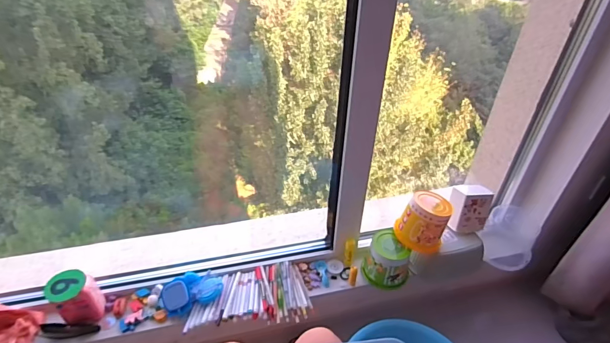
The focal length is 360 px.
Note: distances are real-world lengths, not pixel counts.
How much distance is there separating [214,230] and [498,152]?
1080 mm

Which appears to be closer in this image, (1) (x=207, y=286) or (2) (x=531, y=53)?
(1) (x=207, y=286)

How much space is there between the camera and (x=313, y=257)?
112.6cm

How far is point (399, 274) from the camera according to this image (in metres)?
1.056

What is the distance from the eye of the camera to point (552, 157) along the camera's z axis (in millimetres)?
1078

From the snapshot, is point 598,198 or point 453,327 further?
point 453,327

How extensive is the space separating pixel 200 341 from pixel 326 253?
1.484ft

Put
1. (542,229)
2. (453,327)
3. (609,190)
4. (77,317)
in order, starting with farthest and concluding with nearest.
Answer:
1. (453,327)
2. (542,229)
3. (609,190)
4. (77,317)

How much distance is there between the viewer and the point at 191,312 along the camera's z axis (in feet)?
3.215

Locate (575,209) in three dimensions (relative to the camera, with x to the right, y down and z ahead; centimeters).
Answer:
(82.7, 11.7, 110.0)

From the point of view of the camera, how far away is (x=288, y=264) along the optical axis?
3.591 ft

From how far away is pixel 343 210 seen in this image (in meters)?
1.035

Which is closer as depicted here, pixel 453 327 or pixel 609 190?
pixel 609 190

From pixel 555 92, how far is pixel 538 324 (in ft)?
3.059

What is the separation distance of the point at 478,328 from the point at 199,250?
3.910 feet

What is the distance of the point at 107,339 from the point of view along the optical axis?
0.961m

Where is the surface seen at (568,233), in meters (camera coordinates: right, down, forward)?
(0.830, 0.196, 1.135)

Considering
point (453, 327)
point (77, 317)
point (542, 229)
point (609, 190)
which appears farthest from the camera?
point (453, 327)

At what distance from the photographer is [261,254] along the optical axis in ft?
3.752

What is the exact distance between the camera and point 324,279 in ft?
3.569

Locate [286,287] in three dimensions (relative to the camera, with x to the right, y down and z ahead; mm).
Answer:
(-52, 337, 1043)

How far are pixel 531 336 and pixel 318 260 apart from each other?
954 mm

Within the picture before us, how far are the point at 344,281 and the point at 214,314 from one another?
0.388m
